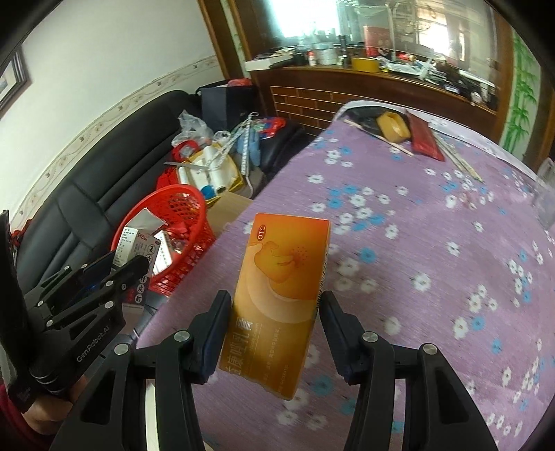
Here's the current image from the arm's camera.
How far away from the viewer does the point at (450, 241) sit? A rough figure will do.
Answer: 23 centimetres.
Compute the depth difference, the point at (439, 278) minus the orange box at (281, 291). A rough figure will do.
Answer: 10 centimetres.
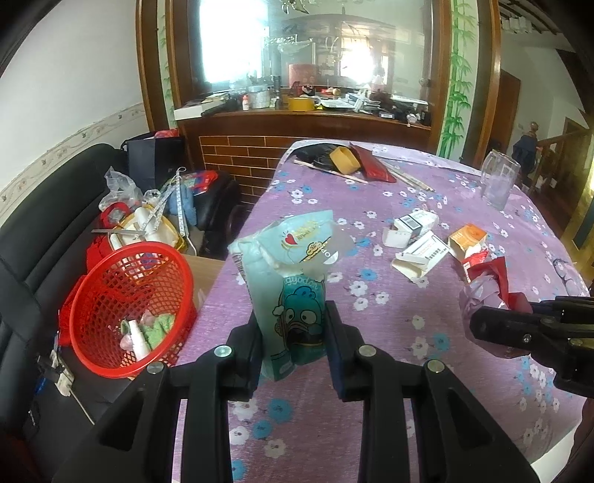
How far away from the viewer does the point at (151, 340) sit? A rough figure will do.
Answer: 29 centimetres.
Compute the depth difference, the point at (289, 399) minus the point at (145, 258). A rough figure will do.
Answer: -12 centimetres.
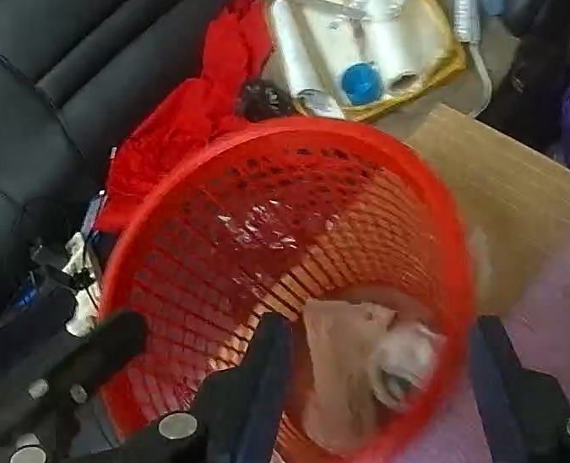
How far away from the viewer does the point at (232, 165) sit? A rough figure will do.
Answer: 32 centimetres.
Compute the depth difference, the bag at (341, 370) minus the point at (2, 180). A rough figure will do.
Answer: -55 centimetres.
